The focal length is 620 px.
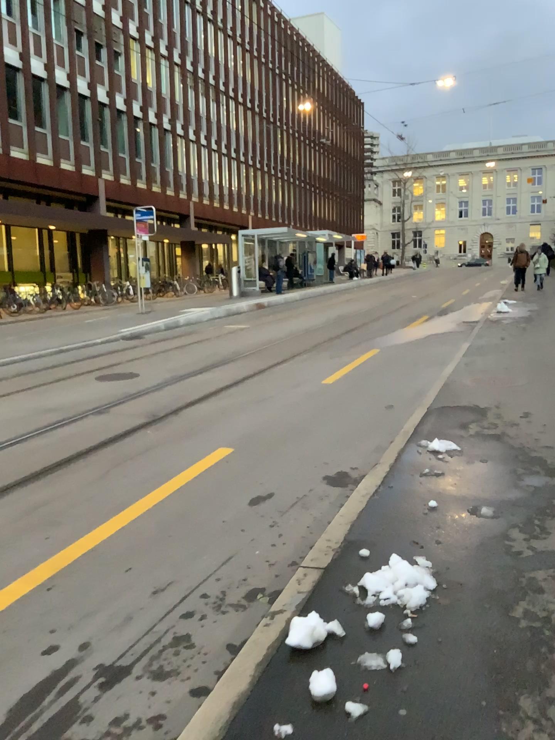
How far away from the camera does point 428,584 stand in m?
2.83

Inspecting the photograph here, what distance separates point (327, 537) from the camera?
350cm

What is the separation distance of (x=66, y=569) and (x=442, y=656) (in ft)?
6.74

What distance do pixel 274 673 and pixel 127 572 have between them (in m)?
1.28

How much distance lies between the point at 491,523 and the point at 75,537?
2462 mm

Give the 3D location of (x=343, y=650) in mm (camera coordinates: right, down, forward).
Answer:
(264, 1124, 2400)

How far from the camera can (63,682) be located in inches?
97.5

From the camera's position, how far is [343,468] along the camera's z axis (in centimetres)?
478

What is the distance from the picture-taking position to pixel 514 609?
259 centimetres

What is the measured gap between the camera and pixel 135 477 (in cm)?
484

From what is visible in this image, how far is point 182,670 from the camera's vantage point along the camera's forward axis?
252cm

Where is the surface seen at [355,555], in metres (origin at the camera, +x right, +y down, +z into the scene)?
(0.41, 1.00, 3.20)

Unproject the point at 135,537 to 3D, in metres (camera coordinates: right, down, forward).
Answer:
(-0.86, 1.07, 3.76)

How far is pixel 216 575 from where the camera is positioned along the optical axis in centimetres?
325

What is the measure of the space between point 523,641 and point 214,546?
1790mm

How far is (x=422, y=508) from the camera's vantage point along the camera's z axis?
3.71m
